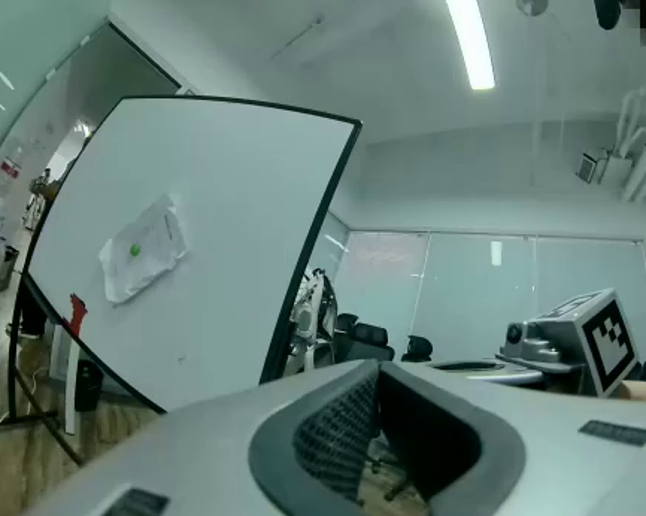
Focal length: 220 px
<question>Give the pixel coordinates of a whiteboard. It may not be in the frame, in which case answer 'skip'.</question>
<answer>203,258</answer>
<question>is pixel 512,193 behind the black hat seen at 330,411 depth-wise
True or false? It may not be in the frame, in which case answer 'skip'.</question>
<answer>skip</answer>
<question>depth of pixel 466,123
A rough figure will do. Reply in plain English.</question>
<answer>Around 7 feet.</answer>
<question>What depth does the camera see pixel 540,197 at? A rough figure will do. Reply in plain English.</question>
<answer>Roughly 5 feet.</answer>
